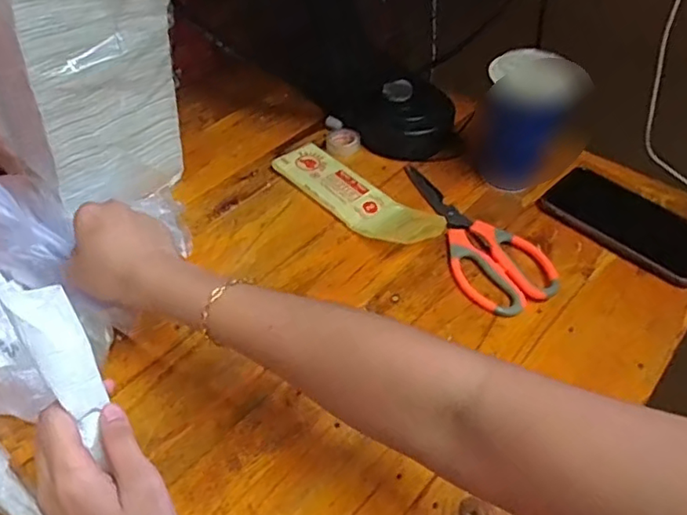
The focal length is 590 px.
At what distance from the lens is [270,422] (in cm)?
42.1

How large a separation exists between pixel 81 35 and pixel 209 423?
308mm

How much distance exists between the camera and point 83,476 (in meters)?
0.304

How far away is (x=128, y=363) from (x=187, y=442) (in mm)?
86

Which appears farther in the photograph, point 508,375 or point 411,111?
point 411,111

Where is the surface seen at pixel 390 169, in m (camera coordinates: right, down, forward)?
(0.049, -0.092, 0.613)

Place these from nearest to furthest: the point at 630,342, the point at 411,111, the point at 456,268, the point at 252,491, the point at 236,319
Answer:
the point at 236,319
the point at 252,491
the point at 630,342
the point at 456,268
the point at 411,111

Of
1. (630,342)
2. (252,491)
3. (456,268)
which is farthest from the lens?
(456,268)

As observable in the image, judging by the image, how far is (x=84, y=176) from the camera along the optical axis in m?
0.516

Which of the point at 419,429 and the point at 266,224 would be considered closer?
the point at 419,429

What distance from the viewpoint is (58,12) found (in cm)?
43.1

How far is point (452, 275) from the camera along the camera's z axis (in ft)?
1.684

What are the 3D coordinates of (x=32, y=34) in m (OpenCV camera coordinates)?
(-0.225, -0.161, 0.426)

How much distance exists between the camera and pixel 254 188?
59.5 centimetres

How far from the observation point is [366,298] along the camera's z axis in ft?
1.642

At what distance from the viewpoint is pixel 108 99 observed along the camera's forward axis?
49.9 cm

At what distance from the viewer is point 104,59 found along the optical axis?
18.67 inches

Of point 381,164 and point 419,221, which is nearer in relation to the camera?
point 419,221

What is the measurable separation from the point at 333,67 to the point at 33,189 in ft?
1.145

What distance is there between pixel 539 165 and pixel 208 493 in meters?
0.445

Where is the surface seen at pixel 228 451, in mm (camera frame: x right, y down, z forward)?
(-80, 134, 407)

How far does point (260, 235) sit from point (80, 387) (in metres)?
0.252

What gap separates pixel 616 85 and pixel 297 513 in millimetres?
468
